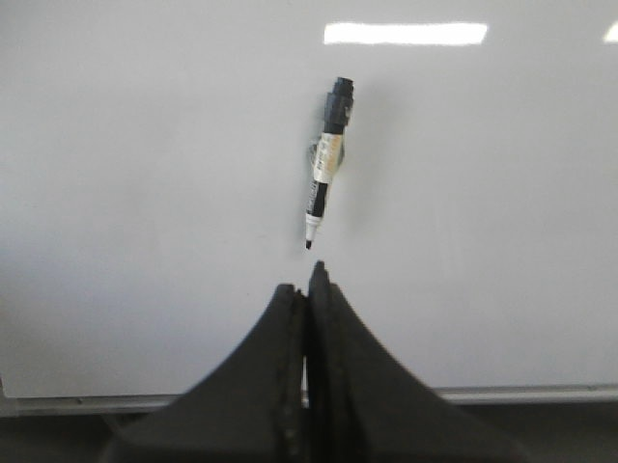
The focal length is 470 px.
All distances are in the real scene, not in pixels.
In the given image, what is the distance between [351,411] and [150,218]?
0.364 meters

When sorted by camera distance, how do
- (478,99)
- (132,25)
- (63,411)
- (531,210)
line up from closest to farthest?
(132,25)
(478,99)
(531,210)
(63,411)

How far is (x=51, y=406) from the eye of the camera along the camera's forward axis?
0.460 m

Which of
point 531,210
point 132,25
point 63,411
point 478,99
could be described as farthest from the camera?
point 63,411

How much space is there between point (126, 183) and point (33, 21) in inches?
5.31

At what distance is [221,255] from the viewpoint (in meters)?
0.415

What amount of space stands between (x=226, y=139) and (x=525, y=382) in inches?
14.28

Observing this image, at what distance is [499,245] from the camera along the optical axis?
42.0 cm

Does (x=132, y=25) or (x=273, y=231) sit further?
(x=273, y=231)

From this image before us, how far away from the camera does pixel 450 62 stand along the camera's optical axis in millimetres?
374

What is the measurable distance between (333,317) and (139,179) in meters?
0.331

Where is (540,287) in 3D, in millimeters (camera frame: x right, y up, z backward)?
(209, -71, -432)

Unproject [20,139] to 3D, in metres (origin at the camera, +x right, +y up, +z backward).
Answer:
(-0.229, 0.056, -0.378)

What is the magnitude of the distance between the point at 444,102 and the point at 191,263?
253 mm

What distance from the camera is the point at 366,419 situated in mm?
63

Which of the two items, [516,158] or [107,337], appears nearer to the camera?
[516,158]

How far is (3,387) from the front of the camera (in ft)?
1.468

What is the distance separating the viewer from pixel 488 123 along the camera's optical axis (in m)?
0.389

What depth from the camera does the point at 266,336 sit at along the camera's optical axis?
0.093 meters

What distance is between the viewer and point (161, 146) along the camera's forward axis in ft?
1.263

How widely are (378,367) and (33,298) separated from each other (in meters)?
0.426

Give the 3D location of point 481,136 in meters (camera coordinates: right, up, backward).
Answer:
(0.141, 0.061, -0.392)

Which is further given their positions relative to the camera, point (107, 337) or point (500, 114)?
point (107, 337)
